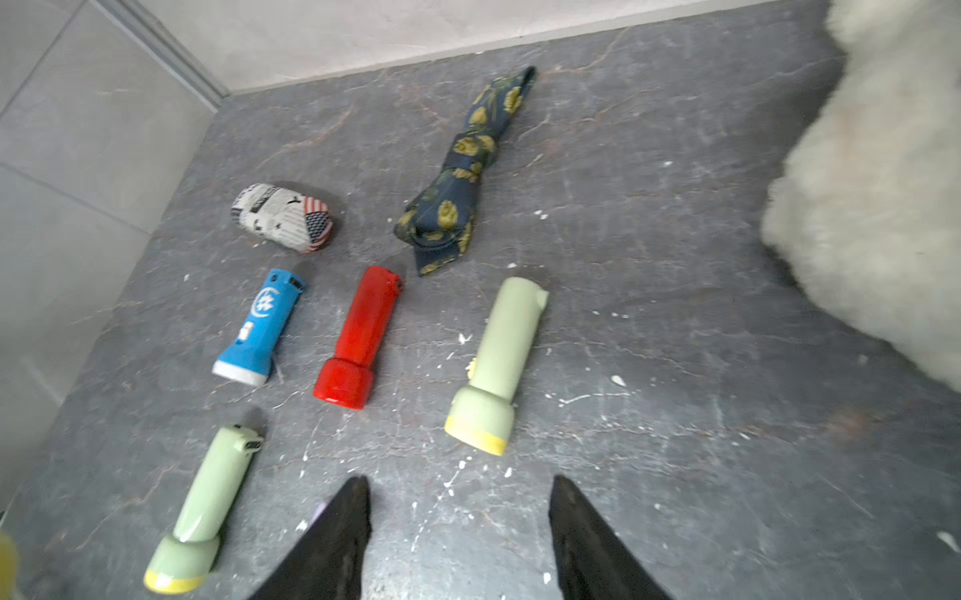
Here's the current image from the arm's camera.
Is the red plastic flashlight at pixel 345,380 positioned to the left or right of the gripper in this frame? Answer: left
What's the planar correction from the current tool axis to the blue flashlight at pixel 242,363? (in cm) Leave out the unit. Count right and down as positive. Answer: (-21.5, 10.8)
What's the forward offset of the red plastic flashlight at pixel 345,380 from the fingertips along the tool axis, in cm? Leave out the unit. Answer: 15.9
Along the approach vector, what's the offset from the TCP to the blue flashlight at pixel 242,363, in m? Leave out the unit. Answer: 0.201
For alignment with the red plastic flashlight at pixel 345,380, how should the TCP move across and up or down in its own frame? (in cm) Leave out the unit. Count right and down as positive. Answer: (-9.9, 9.2)
